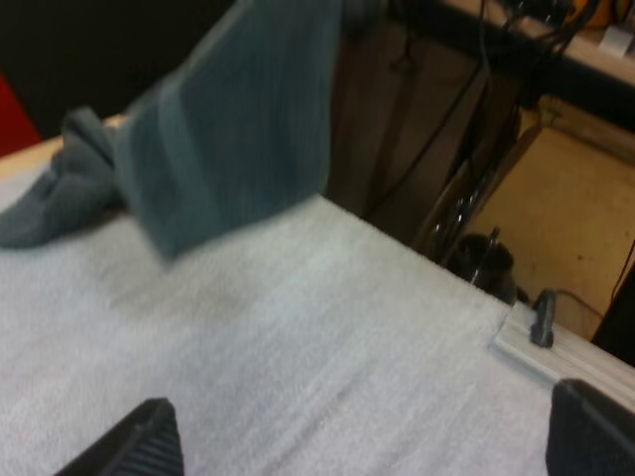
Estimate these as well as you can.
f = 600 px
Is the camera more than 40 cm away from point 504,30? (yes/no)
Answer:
Yes
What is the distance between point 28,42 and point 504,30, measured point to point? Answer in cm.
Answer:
73.4 cm
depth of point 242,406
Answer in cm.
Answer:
50.0 cm
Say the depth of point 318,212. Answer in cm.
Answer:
72.8 cm
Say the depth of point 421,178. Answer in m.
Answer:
1.249 m
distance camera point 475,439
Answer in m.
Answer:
0.518 m
